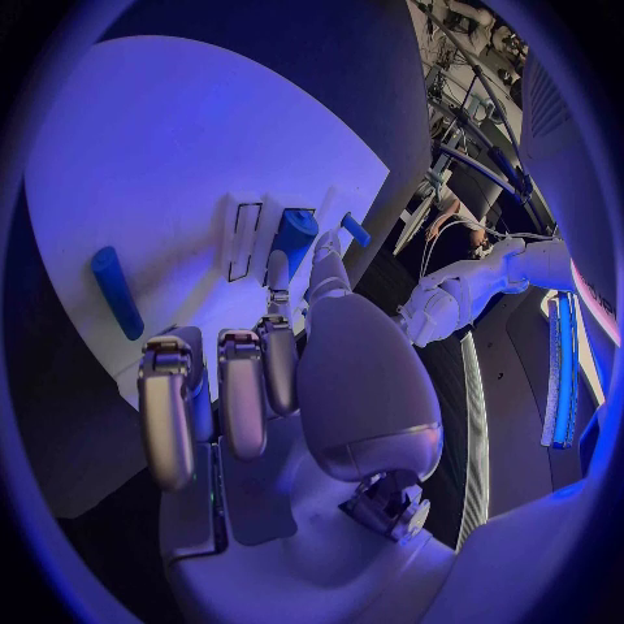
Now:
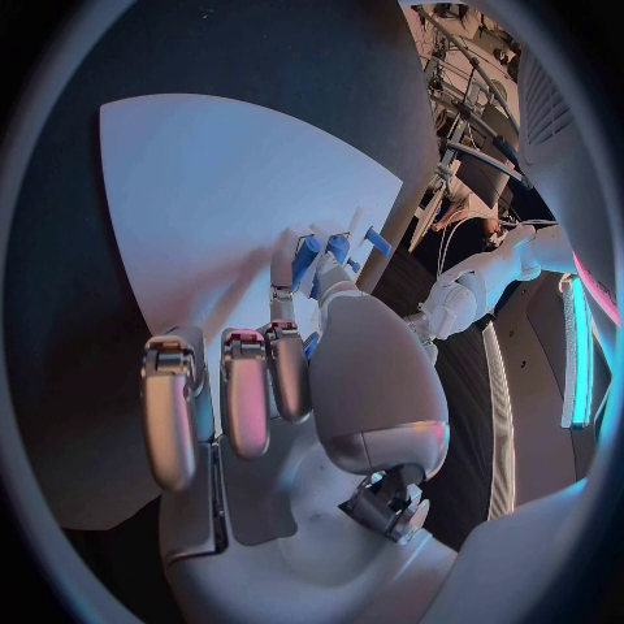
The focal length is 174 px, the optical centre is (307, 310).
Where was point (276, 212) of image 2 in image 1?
[214, 170]
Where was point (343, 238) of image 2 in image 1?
[309, 215]
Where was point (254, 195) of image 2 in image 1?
[182, 144]
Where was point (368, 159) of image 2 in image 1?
[347, 129]
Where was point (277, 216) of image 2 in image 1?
[217, 175]
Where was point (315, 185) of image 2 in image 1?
[271, 143]
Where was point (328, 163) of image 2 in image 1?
[290, 118]
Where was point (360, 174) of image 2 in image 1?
[336, 145]
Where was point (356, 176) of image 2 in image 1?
[331, 145]
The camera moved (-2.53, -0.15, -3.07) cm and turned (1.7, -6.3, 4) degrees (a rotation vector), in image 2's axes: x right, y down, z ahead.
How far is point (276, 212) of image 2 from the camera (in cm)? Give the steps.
Same point in image 1: (214, 170)
Lens distortion: too large to triangulate
Depth by eye ≈ 11.6 cm
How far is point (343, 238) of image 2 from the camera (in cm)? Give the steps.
Same point in image 1: (309, 215)
Lens distortion: too large to triangulate
Depth by eye ≈ 17.0 cm
